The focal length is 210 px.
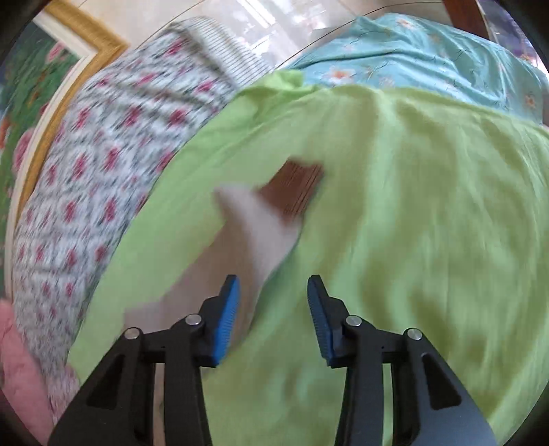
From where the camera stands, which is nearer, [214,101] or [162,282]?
[162,282]

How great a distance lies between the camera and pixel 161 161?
41.6 cm

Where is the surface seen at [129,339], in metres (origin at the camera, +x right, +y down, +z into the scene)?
(-0.058, 0.046, 0.061)

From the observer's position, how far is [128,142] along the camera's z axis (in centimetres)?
36.6

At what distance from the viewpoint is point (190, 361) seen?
0.057m

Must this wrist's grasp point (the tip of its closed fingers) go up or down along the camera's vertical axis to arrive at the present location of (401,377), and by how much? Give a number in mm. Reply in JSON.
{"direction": "down", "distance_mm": 22}

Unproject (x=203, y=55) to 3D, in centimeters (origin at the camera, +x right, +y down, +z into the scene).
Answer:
(-17.3, -43.0, 38.1)

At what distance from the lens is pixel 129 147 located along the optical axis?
371 millimetres

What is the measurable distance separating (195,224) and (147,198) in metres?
0.205

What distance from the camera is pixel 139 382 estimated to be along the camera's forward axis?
0.154ft

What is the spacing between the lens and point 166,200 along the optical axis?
40.8 cm

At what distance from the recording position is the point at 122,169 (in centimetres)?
37.6

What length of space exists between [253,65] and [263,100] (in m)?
0.175

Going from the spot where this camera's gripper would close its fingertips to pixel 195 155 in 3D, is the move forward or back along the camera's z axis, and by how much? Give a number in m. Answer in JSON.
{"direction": "forward", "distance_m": 0.275}

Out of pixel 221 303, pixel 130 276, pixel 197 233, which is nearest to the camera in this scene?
pixel 221 303

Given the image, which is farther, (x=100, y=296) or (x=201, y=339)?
(x=100, y=296)

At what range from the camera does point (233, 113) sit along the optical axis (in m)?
0.390

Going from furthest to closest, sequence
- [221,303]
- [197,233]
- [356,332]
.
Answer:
[197,233], [221,303], [356,332]

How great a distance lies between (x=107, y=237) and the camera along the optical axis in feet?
1.274

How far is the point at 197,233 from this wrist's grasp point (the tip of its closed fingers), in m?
0.210

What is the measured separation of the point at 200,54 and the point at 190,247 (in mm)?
474

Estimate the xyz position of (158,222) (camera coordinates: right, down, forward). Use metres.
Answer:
(-0.236, -0.007, 0.395)

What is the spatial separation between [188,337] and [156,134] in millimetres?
469

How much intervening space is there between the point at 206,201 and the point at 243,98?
24.1cm

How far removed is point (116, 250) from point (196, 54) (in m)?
0.527

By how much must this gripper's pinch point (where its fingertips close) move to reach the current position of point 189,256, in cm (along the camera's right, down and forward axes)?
(-12.1, 0.8, 15.9)

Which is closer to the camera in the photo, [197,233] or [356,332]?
[356,332]
